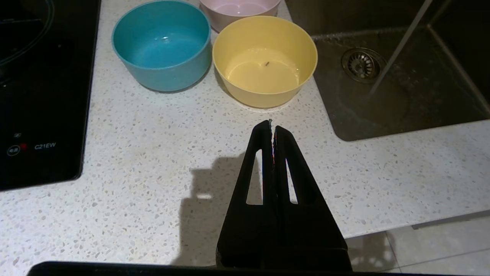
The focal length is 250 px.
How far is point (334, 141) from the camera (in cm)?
29.7
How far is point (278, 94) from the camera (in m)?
0.275
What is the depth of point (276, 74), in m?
0.330
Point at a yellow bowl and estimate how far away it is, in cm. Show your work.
Location: (264, 61)
Edges: (231, 94), (292, 23)
Span in pixels = sqrt((292 - 231)^2 + (94 - 23)^2) = 94 px
True span: about 11.9 cm
Depth = focal length * true span / span in pixels = 250 * 11.9 / 94 = 31.6 cm
